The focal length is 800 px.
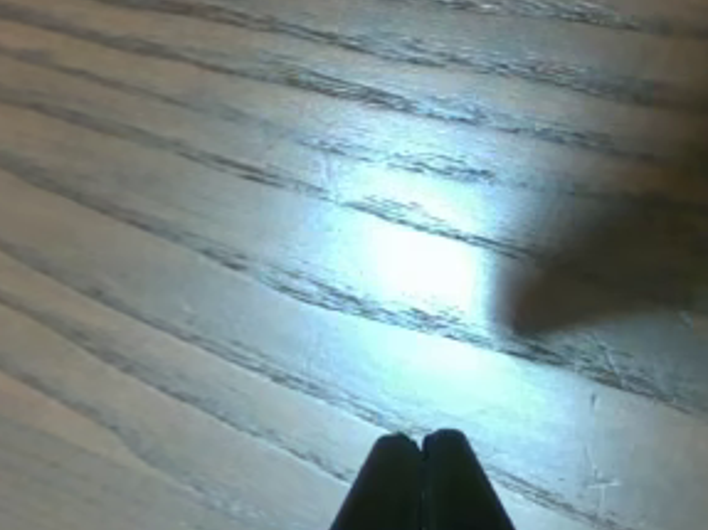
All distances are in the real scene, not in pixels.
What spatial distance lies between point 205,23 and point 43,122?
3.8 cm

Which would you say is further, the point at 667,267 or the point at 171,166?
the point at 171,166

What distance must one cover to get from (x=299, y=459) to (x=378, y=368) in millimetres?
28

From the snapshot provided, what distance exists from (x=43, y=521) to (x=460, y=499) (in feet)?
0.460

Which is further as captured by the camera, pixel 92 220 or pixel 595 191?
pixel 92 220

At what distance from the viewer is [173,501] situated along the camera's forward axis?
0.532 ft

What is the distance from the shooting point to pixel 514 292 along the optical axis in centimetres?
10.5

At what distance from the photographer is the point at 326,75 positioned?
0.102m

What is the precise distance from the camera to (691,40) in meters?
0.080

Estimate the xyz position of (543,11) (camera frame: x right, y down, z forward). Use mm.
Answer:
(21, -28, 86)

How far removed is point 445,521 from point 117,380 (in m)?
0.094

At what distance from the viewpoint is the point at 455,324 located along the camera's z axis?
4.39 inches

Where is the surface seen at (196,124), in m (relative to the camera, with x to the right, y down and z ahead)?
(-0.022, -0.020, 0.116)

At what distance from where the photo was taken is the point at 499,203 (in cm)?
10.0

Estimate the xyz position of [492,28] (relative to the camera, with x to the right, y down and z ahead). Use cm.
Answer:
(1.6, -2.7, 9.0)

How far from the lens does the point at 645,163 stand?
8.9 centimetres

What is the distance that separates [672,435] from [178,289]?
7.8cm

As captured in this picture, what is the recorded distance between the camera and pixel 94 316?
146mm

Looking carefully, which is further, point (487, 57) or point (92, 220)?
point (92, 220)

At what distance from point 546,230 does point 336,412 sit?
5.0 cm

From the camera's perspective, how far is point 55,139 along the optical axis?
130 millimetres
